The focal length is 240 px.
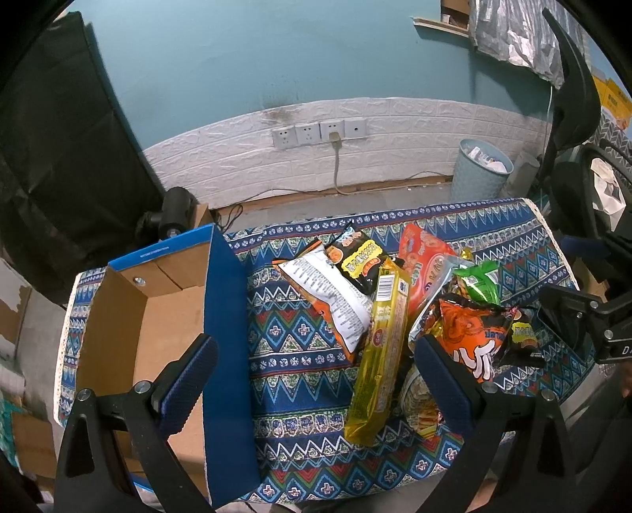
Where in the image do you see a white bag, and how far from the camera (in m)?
(332, 300), 0.279 m

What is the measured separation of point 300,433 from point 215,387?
4.55 inches

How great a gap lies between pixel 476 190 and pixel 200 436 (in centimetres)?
103.0

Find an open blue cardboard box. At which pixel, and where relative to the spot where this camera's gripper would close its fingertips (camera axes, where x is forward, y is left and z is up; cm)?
(225,316), offset (12.7, 10.0, -2.2)

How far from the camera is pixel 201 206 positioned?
0.912 m

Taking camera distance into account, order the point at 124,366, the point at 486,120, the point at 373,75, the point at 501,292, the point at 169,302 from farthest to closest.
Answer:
the point at 486,120 > the point at 373,75 > the point at 169,302 > the point at 501,292 > the point at 124,366

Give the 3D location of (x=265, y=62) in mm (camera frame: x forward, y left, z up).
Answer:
(532, 148, 619)

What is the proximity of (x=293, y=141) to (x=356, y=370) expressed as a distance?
2.553 feet

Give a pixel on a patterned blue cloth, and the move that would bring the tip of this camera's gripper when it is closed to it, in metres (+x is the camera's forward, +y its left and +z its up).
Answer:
[292, 347], offset (0.158, 0.026, -0.067)

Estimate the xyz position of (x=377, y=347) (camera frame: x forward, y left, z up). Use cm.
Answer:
(24.5, -6.8, -8.8)

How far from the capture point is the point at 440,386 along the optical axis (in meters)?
0.075

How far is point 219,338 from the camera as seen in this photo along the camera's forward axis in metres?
0.227

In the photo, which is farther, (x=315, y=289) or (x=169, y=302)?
(x=169, y=302)

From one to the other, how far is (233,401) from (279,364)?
7.6cm

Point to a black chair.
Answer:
(573, 103)

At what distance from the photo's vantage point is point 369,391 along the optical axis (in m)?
0.224

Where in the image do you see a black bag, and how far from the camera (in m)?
[358,261], 0.328 m

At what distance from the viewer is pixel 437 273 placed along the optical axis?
1.003 ft

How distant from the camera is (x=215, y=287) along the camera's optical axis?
0.247 m

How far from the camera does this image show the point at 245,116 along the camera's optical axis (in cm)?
68.0

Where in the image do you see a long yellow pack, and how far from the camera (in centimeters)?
(381, 351), 23.9 centimeters

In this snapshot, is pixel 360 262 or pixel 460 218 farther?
pixel 460 218

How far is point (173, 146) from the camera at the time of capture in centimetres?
70.7
